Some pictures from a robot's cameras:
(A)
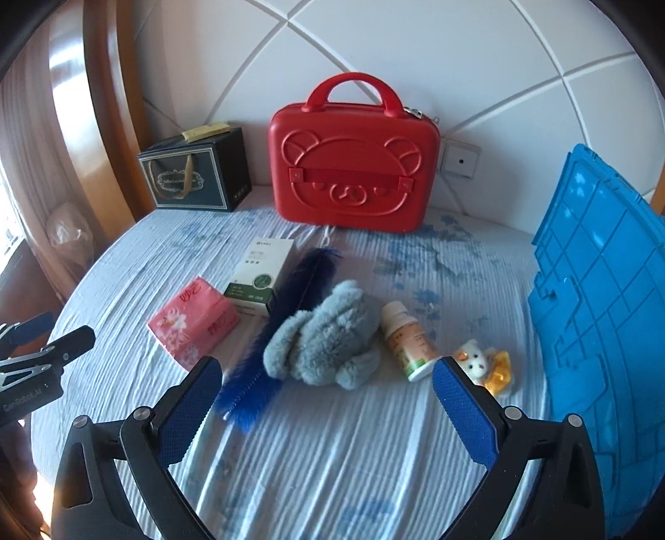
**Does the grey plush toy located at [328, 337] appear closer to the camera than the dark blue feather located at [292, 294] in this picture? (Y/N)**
Y

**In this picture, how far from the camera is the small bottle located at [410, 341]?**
29.2 cm

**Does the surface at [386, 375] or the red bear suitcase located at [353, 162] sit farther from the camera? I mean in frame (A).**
The red bear suitcase located at [353, 162]

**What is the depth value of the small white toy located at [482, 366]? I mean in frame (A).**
26.8 cm

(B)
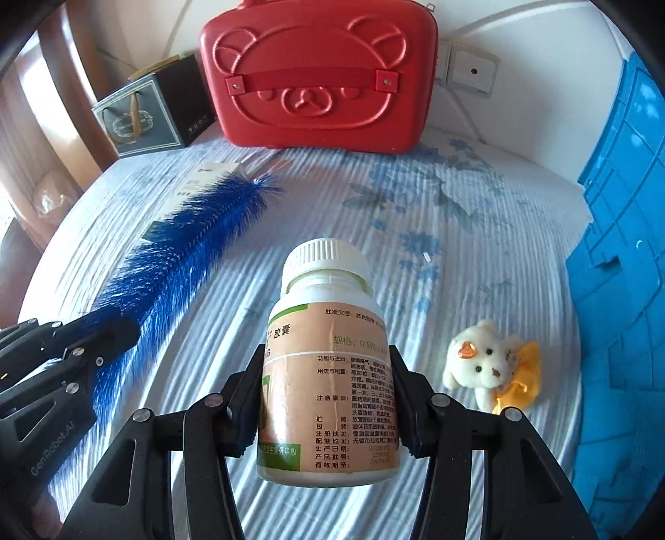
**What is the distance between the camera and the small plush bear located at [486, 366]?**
15.6 cm

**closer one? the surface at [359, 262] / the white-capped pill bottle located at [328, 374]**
The white-capped pill bottle located at [328, 374]

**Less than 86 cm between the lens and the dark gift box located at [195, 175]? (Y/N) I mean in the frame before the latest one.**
Y

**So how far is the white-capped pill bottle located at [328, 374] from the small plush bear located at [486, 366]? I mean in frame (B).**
14.6 cm

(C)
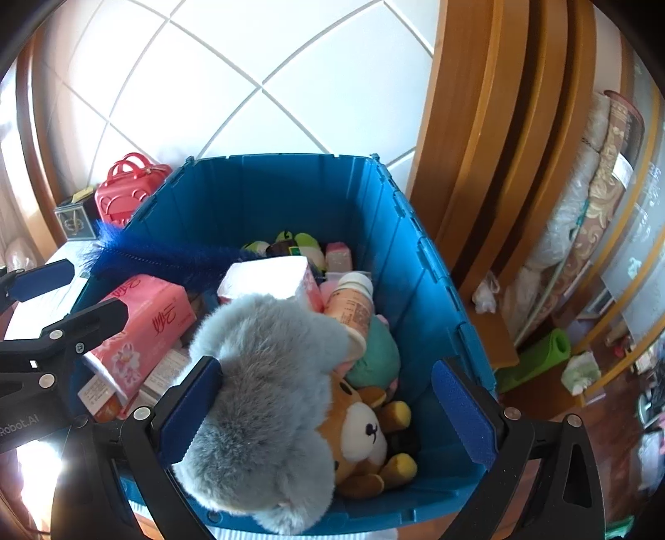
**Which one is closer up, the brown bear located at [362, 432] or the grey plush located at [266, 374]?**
The grey plush

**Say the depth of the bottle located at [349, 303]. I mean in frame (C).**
25.4 cm

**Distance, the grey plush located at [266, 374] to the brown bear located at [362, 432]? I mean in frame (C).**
9.9 cm

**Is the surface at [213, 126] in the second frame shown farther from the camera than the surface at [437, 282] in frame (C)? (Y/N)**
Y

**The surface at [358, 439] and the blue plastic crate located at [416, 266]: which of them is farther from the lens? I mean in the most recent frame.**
The blue plastic crate located at [416, 266]

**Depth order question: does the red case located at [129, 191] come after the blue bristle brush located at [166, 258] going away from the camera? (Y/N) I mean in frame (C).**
Y

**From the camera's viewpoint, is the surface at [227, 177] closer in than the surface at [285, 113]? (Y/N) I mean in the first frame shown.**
N

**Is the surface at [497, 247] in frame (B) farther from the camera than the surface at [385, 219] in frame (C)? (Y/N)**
N

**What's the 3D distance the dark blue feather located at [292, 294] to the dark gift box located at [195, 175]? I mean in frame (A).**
37.3 cm

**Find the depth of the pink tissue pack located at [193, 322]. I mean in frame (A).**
30.5 cm

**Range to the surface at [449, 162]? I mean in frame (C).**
55.1 cm

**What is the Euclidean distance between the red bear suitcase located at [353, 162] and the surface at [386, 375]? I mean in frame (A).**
32.1 cm

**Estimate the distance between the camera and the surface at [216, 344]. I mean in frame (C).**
11.4 cm

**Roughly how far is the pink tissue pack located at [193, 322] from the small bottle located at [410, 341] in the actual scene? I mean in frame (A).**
27.7 cm

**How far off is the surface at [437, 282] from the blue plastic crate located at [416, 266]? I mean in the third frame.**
4.4 cm

